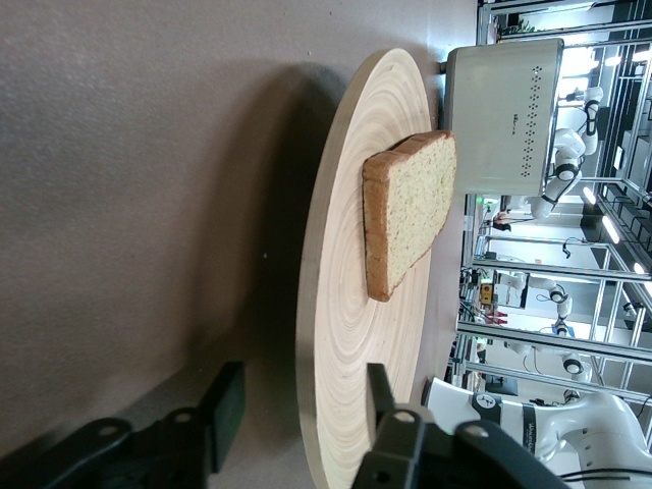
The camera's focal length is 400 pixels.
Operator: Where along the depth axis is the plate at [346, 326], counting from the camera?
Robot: 270 mm
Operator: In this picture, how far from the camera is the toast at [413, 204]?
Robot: 298 mm
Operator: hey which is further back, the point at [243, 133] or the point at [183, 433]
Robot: The point at [243, 133]
